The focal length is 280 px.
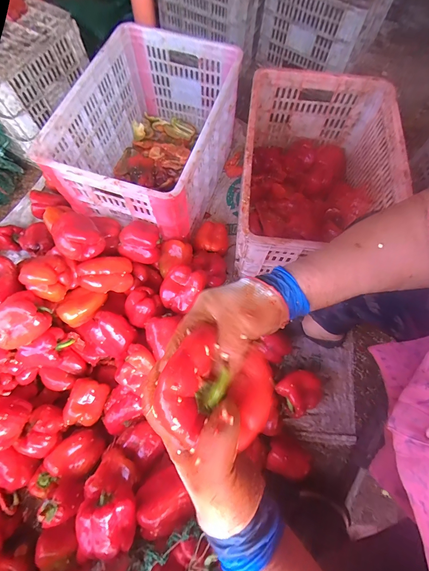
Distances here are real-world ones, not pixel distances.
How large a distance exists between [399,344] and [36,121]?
1060mm

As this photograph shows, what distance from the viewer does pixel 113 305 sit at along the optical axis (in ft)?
2.284

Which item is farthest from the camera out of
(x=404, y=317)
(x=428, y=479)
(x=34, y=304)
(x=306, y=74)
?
(x=306, y=74)

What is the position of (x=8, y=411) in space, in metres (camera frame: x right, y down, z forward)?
(-0.431, 0.264, 0.595)

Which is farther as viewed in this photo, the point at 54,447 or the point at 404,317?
the point at 54,447

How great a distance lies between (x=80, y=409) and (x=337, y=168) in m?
0.974

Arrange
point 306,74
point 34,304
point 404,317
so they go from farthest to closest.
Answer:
point 306,74
point 34,304
point 404,317

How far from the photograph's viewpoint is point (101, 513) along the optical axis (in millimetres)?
474

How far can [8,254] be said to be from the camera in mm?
843

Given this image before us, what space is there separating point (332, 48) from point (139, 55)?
0.630 m

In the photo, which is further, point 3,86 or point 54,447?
point 3,86

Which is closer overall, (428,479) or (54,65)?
(428,479)

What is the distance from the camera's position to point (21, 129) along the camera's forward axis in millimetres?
812

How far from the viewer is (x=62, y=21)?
0.757 metres

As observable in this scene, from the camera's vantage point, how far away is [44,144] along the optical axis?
2.082ft

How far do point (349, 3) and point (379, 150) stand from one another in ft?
1.592

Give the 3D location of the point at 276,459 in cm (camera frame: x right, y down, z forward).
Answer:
(13.4, 37.9, 62.1)

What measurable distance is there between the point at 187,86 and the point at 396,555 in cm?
110.1

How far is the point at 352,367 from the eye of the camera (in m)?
0.756

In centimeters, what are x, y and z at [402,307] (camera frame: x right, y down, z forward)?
(25.7, 3.0, 38.9)

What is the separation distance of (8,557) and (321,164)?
1222 millimetres

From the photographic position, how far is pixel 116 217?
0.747 m

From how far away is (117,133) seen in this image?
87.9 centimetres
